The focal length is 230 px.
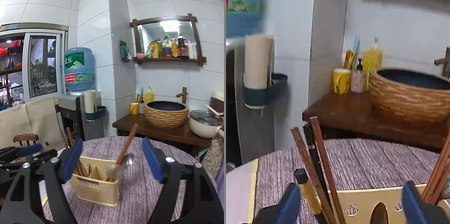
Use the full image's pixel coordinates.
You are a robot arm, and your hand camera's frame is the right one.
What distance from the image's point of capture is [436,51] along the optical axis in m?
1.031

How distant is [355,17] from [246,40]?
657 mm

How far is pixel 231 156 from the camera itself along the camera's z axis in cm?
75.8

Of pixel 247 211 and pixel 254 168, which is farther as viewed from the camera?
pixel 254 168

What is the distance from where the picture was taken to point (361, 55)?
1149 mm

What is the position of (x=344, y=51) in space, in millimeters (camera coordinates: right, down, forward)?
(32, -320, 1170)

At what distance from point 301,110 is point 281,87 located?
0.492 ft

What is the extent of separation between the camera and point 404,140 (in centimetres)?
73.9

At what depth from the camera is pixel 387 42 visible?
1096mm

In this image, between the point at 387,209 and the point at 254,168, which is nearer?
the point at 387,209

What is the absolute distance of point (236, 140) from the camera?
739 mm

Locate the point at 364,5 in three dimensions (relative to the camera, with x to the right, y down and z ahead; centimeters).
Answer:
(13.2, -54.9, 106.7)

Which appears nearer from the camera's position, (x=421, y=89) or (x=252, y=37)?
(x=252, y=37)

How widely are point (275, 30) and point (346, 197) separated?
767 millimetres

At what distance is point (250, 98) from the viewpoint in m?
0.694

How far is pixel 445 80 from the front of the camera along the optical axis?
93.0 centimetres

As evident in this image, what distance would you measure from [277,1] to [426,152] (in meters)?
0.758
